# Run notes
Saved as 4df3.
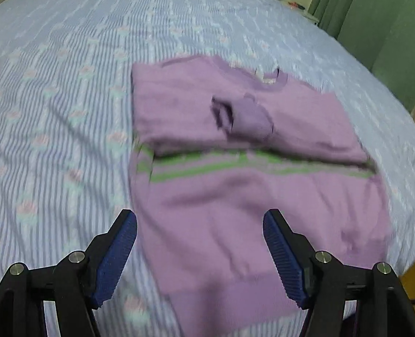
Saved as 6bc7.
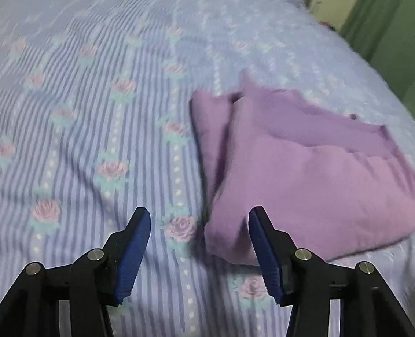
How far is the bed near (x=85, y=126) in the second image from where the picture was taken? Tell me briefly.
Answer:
Close to 16.9 cm.
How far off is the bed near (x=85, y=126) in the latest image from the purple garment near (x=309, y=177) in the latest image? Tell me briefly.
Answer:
Best guess: 18.8 cm.
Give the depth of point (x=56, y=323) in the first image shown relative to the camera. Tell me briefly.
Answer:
Around 13.0 cm.
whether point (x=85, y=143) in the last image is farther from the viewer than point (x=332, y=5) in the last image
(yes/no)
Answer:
No.
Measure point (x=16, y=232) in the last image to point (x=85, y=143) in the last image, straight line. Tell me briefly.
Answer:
9.1 cm or so.
